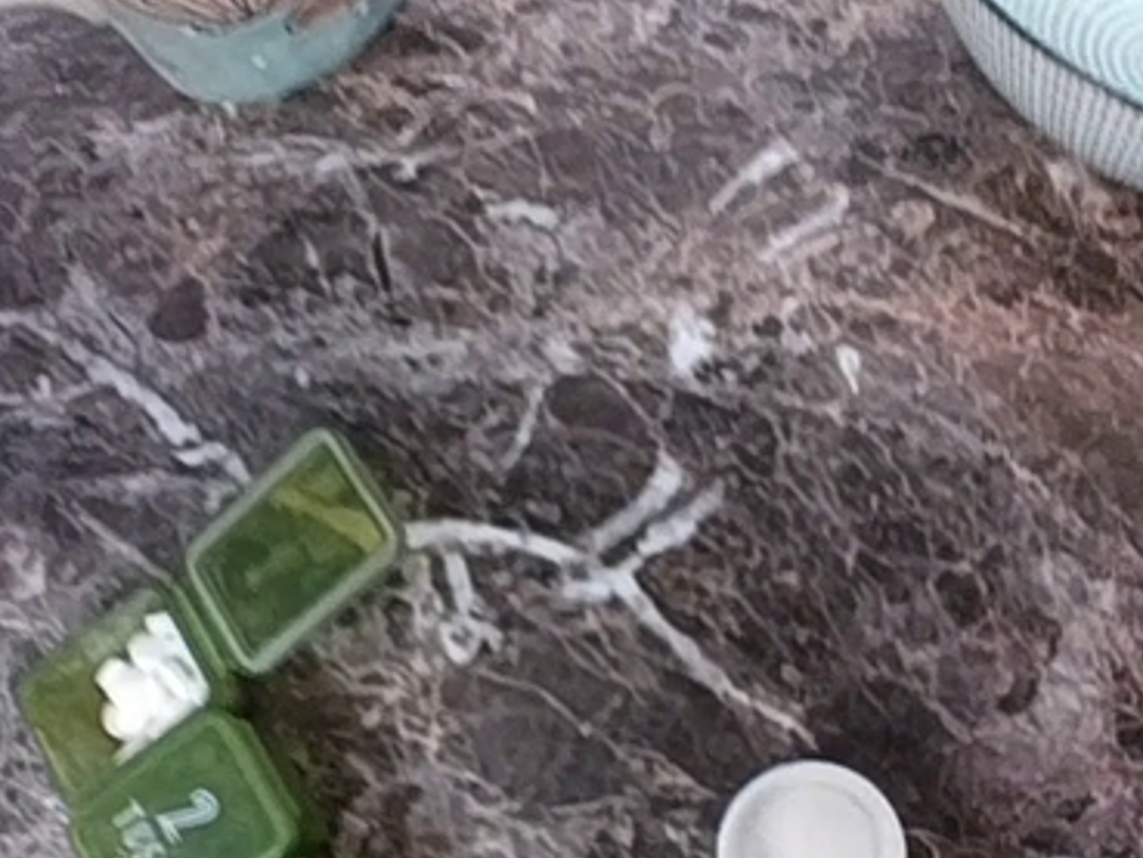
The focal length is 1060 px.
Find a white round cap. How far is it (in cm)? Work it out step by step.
Position in the image: (813, 844)
Opposite edges: (720, 854), (906, 854)
Span in the image = 906 - 720 = 186 px
True span ≈ 3.0 cm
Depth = focal length · true span / span in the image = 1060 · 3.0 / 186 = 17.1 cm
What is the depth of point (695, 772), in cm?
18.0
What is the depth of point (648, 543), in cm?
19.2
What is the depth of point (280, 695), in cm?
19.8
